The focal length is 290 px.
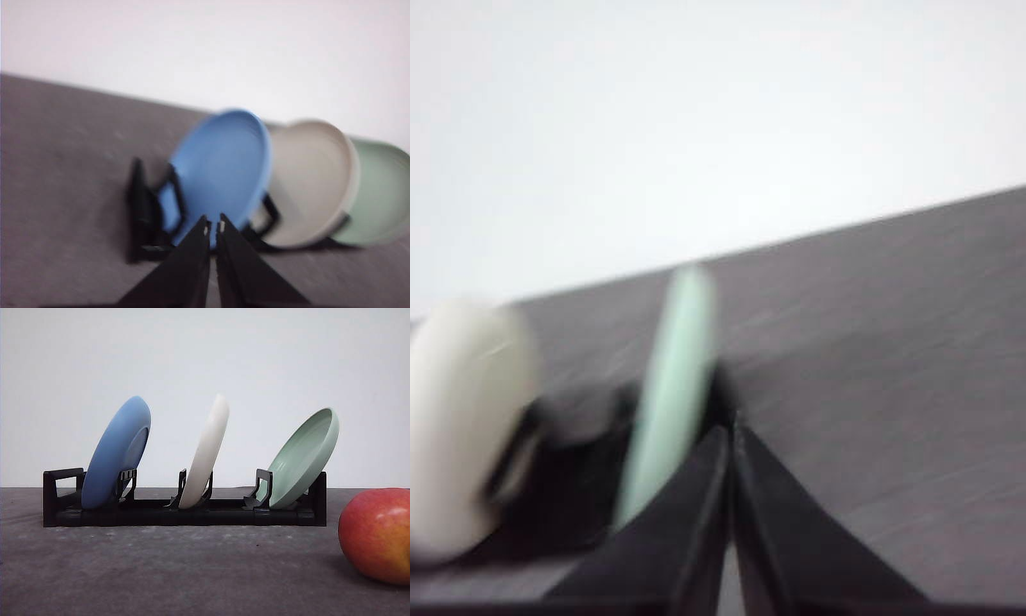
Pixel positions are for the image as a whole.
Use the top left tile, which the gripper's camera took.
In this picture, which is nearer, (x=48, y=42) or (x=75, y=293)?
(x=75, y=293)

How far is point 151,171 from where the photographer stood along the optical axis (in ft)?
1.678

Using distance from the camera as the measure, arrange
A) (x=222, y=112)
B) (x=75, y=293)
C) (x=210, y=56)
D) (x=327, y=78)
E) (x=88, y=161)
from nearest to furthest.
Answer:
(x=75, y=293) → (x=222, y=112) → (x=88, y=161) → (x=210, y=56) → (x=327, y=78)

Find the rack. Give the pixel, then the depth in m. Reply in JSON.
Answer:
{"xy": [144, 211], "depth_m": 0.371}

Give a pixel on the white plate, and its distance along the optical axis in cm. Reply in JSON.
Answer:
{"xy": [313, 182], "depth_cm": 44.2}

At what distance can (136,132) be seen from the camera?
598 millimetres

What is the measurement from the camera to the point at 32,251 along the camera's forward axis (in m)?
0.330

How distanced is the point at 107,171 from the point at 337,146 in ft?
1.181

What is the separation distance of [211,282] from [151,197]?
0.148m

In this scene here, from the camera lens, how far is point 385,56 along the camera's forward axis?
824 mm

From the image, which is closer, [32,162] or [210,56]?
[32,162]

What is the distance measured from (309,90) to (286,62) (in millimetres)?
117

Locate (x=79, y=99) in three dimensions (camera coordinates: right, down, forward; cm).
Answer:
(-28.6, -11.6, 62.6)

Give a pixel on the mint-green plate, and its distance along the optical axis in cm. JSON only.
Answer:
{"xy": [380, 193], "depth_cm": 50.4}

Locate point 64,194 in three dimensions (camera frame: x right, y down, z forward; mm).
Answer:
(-208, 57, 409)

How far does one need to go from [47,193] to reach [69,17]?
0.412 metres

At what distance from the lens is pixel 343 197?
0.380 m

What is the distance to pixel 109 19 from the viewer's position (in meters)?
0.637

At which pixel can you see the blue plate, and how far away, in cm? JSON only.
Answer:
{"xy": [224, 169], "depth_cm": 40.8}

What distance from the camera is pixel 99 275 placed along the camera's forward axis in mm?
332

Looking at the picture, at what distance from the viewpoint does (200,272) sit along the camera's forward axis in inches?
3.56
